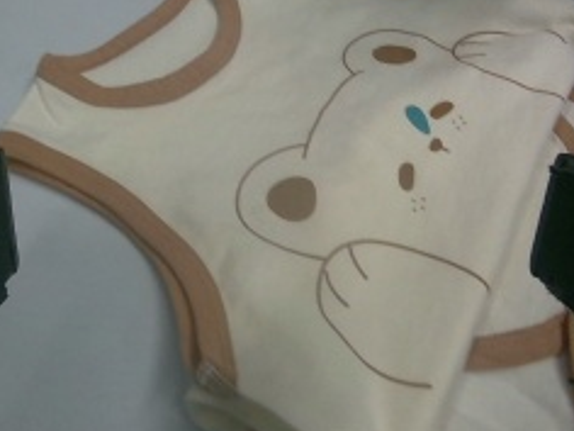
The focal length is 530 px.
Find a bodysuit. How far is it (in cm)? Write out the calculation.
Location: (317, 161)
Endpoints: (34, 80), (505, 257)
Size in the image = √((505 − 34)² + (257 − 80)²) = 503 px
Real size ≈ 22.4 cm
Distance = focal length × real size ÷ size in the image = 530 × 22.4 ÷ 503 = 23.6 cm
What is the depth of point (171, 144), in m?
0.240
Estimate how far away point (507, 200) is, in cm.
22.2
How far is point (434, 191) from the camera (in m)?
0.224
